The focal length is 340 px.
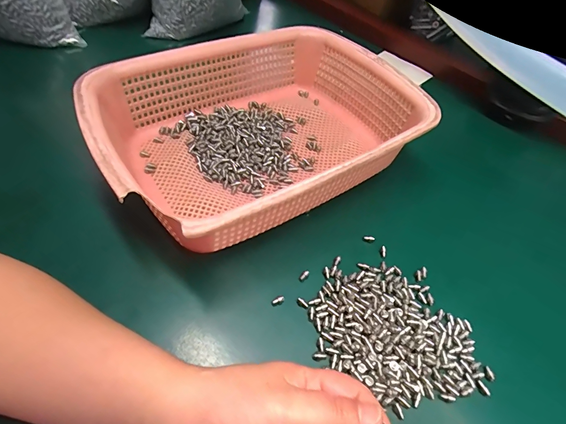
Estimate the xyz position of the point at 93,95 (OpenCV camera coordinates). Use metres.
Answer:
(-0.158, -0.097, 0.282)

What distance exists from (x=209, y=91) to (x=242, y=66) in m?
0.048

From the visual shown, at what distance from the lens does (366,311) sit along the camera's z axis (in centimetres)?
26.3

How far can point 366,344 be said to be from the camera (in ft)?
0.810

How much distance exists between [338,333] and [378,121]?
0.787 ft

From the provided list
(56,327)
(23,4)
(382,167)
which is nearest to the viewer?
(56,327)

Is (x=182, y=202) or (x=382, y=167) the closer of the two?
(x=182, y=202)

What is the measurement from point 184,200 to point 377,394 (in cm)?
21.7

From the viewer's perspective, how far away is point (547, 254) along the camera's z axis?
320 mm

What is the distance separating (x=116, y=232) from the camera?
28.8 cm

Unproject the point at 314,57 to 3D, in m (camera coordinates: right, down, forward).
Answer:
(0.038, -0.188, 0.410)

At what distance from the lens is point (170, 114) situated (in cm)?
36.8

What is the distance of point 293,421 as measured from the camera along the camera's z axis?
0.160 meters

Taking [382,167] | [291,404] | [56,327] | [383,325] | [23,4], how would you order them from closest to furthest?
[291,404]
[56,327]
[383,325]
[382,167]
[23,4]

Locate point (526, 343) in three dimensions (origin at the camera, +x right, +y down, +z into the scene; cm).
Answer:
(21.0, 11.3, 29.2)

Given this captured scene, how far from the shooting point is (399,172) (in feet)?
1.151

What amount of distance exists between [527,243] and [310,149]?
0.233 m

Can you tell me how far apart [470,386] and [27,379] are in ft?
0.912

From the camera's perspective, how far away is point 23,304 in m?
0.191

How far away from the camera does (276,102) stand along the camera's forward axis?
0.419 m

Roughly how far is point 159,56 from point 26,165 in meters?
0.597

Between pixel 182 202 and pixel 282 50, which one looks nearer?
pixel 182 202

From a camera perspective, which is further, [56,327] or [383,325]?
[383,325]
